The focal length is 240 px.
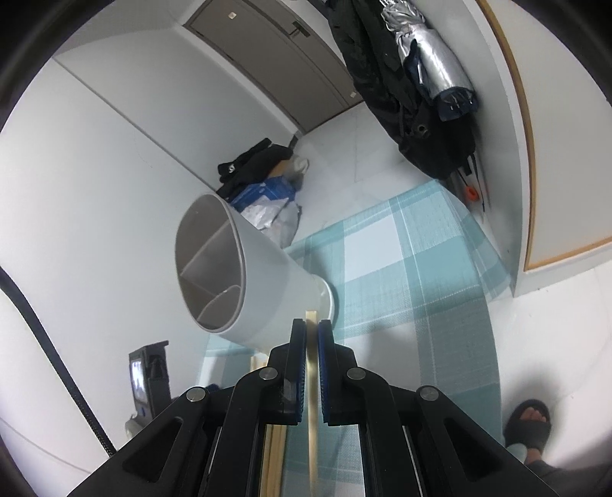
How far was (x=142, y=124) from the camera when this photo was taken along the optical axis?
97.4 centimetres

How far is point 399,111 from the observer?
0.331 m

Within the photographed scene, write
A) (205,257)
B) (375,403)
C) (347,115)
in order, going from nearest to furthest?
(375,403) < (205,257) < (347,115)

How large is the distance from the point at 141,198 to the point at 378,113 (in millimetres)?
1177

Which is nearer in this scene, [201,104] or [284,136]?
[201,104]

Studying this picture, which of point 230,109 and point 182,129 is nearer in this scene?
point 182,129

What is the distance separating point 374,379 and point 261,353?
0.259 meters

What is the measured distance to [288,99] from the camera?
6.654 ft

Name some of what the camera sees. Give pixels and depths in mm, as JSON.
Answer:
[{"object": "single chopstick", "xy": [312, 386], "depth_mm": 112}]

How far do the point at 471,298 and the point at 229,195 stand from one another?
1.383m

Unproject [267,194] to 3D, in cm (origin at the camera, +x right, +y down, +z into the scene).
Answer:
(-27.6, -43.5, 136.7)

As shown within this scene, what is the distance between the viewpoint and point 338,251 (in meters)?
0.314

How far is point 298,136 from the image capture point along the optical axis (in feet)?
7.757

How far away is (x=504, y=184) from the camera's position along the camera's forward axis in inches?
11.92

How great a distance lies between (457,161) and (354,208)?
698 mm

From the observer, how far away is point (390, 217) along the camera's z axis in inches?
11.04

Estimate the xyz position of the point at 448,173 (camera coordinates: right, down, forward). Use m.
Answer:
(0.287, -0.197, 0.413)

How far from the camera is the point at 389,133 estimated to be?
16.09 inches
